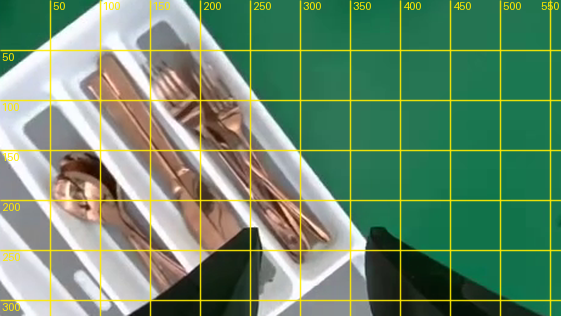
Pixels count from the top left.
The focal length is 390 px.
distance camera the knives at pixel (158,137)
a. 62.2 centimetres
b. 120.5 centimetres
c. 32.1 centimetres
c
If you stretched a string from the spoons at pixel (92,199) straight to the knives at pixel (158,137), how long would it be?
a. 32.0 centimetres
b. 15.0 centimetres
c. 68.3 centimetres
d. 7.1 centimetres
d
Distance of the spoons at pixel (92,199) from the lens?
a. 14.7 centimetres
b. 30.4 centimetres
b
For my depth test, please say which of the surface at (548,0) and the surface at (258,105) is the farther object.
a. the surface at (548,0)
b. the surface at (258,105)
a
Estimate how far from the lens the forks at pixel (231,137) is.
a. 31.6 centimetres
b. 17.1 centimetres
a
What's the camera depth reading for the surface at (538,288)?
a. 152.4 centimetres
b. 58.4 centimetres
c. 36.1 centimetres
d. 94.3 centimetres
c
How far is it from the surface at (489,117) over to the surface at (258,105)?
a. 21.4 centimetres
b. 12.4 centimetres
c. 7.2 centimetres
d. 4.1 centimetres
a
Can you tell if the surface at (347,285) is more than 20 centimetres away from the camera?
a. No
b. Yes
b
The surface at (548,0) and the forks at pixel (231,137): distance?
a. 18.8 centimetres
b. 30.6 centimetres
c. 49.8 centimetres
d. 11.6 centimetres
b
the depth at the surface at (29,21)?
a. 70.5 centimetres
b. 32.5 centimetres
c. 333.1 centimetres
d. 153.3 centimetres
b
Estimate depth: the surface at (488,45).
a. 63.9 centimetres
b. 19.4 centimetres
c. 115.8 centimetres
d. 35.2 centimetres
d
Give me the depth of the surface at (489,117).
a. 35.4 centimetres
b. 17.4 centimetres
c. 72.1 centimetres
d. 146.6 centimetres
a
